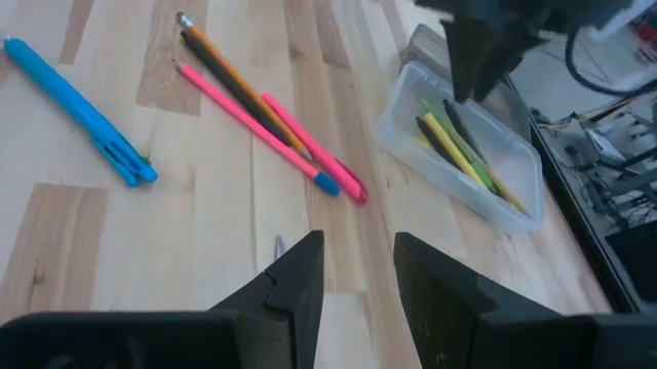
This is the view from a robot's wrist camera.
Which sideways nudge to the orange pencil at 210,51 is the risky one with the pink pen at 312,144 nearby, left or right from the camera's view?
right
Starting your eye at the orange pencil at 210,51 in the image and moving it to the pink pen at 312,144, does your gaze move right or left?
right
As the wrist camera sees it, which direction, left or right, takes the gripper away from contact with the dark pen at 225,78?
right
